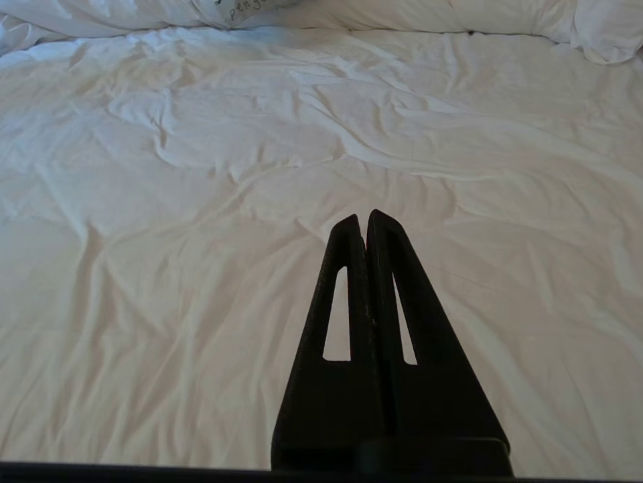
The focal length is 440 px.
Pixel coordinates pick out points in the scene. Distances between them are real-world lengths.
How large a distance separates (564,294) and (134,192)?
0.55 meters

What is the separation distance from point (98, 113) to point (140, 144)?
0.526ft

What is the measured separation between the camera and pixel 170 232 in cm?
54.0

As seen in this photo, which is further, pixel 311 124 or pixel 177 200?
pixel 311 124

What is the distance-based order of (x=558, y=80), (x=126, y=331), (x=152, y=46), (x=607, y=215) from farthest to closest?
(x=152, y=46)
(x=558, y=80)
(x=607, y=215)
(x=126, y=331)

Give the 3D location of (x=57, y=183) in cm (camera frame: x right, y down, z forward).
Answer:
(-38.3, -8.4, 62.8)

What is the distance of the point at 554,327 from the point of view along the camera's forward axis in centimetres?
41.9

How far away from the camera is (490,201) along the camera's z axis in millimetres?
567

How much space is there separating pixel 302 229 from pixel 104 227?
253 millimetres

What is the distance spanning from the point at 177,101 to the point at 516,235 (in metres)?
0.64

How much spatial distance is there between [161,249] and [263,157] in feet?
0.74

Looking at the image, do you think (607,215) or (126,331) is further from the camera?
(607,215)

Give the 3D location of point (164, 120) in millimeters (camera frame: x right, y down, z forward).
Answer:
(-276, -212, 763)

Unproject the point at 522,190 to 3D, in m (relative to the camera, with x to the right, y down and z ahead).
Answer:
(0.270, -0.068, 0.580)

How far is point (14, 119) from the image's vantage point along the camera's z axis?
777 millimetres

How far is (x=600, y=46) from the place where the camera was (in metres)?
0.91

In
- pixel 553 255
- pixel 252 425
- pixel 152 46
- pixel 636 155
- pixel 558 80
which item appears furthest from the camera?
pixel 152 46

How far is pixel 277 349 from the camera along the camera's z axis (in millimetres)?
408

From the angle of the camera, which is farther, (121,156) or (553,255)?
(121,156)

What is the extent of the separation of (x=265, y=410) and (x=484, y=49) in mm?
933

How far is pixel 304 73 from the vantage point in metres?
0.90

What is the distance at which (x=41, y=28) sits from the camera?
1.04 meters

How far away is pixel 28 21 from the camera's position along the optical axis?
103.3 cm
